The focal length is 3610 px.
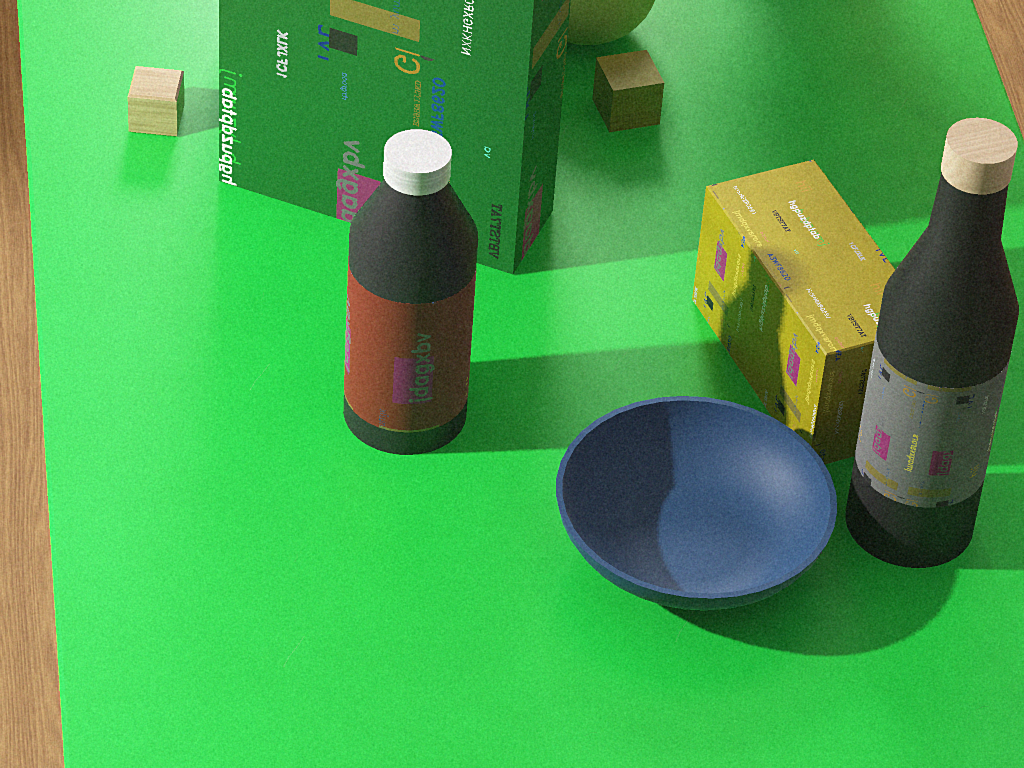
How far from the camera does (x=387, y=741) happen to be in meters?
1.566

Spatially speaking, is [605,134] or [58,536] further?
[605,134]

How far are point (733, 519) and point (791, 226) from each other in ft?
0.481

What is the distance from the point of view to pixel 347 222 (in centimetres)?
180.9

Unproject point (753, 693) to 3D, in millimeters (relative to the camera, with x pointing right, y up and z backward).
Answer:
(107, -137, -1598)

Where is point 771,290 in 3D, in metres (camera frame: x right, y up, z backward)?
(0.121, 0.044, -1.688)

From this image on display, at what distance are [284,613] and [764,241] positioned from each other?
0.956 feet

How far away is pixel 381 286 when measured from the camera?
1.623 metres

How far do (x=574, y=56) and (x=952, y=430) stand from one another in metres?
0.405

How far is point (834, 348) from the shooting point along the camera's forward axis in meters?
1.651

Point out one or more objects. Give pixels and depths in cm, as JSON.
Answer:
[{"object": "block", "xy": [628, 90], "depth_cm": 185.4}]

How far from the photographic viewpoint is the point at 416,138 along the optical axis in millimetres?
1608

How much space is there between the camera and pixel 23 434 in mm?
2829

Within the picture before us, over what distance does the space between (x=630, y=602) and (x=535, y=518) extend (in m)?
0.066

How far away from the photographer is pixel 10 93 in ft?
10.261

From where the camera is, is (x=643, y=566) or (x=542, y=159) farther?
(x=542, y=159)

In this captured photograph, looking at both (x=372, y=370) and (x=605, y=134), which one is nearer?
(x=372, y=370)

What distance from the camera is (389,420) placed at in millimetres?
1678
